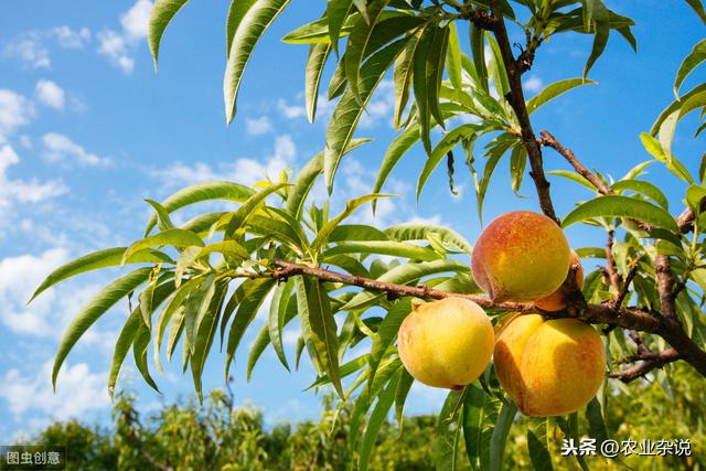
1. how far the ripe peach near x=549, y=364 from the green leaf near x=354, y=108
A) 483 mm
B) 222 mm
B
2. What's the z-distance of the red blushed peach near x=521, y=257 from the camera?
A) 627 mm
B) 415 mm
A
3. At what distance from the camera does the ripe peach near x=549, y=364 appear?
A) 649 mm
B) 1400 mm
A
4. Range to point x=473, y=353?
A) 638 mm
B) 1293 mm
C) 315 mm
A
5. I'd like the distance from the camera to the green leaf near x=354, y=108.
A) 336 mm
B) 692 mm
B
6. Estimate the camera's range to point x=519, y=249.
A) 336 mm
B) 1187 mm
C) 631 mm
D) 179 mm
C
